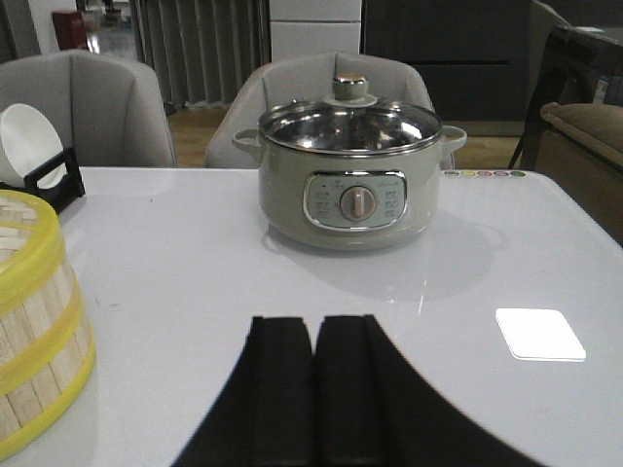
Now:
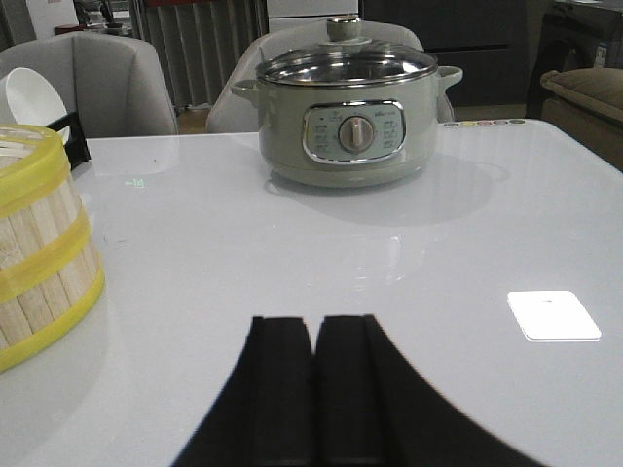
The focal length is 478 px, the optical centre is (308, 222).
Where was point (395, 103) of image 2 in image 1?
[398, 174]
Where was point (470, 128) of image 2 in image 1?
[471, 179]
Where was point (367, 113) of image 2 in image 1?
[369, 183]
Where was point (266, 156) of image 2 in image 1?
[265, 211]
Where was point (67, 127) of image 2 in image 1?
[63, 164]
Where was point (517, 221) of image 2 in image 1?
[515, 302]
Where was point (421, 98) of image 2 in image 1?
[425, 168]
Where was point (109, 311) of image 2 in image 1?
[99, 396]
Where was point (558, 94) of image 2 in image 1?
[557, 128]
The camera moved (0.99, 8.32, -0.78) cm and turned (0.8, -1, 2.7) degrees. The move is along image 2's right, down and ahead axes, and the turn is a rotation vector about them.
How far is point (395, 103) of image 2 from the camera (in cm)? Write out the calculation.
In image 1: (398, 174)
Lens distortion: small
Corrected for the turn = (398, 174) rotated by (-0.8, 1, -2.7) degrees = (404, 176)
Disparity in y = 176 − 103 = 73 px
Pixels from centre = 176 − 222 = -46 px
Depth = (focal length × move down − pixels from centre × move ahead) / disparity = (478 × 8.32 − (-46) × (-0.78)) / 73 = (3976.96 − 35.88) / 73 = 3941.08 / 73 = 54.0 cm
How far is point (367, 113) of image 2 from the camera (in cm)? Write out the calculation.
In image 1: (369, 183)
Lens distortion: small
Corrected for the turn = (369, 183) rotated by (-0.8, 1, -2.7) degrees = (376, 187)
Disparity in y = 187 − 113 = 74 px
Pixels from centre = 187 − 222 = -35 px
Depth = (focal length × move down − pixels from centre × move ahead) / disparity = (478 × 8.32 − (-35) × (-0.78)) / 74 = (3976.96 − 27.3) / 74 = 3949.66 / 74 = 53.4 cm
